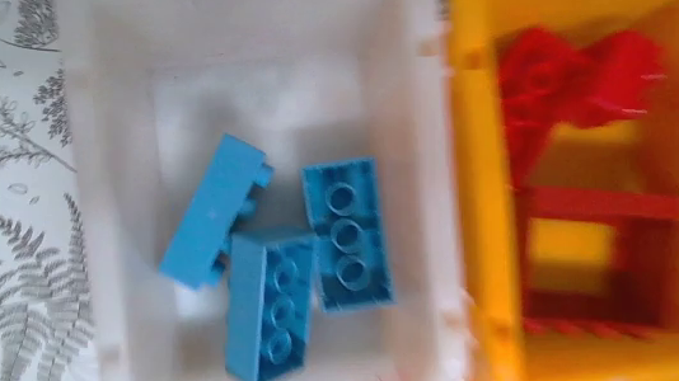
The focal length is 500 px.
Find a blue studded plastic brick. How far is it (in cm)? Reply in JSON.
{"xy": [271, 260], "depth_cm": 20.0}
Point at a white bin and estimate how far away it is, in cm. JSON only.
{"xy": [303, 51], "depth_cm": 22.5}
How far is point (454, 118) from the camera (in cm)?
16.2
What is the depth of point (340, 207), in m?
0.21
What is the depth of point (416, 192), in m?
0.17
